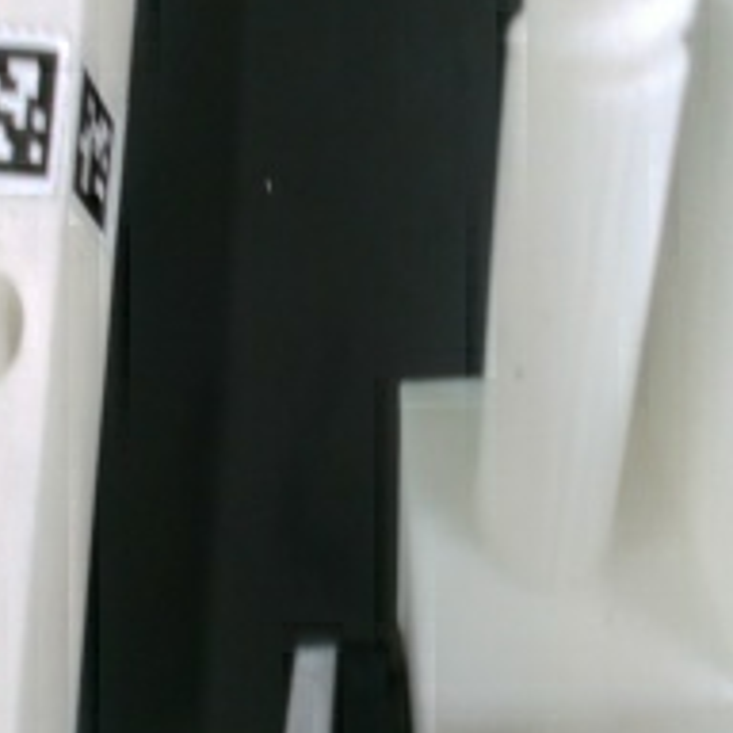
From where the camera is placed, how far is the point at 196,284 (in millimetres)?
183

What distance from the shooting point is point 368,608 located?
0.563ft

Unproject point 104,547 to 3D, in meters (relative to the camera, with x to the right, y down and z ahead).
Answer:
(-0.074, 0.029, 0.174)

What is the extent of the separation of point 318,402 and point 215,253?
0.041 meters

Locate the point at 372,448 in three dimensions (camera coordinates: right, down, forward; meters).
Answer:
(0.002, 0.014, 0.177)

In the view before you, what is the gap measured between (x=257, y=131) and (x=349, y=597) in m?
0.085

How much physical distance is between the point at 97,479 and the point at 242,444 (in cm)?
4.2

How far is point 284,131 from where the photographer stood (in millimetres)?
190

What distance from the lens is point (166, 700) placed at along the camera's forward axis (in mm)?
169

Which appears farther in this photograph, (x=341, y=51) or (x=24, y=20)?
(x=341, y=51)

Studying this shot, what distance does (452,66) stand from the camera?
0.632ft

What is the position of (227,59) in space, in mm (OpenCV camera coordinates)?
(-44, -55, 192)

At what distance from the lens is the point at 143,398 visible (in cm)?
17.9

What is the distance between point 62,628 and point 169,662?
2.8 centimetres

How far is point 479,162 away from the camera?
18.8 cm

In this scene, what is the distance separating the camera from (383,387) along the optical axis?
7.07 inches

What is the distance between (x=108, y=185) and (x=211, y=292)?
0.112ft

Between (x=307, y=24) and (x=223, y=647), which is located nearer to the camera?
(x=223, y=647)

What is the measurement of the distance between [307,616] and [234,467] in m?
0.032

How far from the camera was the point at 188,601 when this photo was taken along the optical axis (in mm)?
172

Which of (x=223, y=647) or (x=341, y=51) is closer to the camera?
(x=223, y=647)
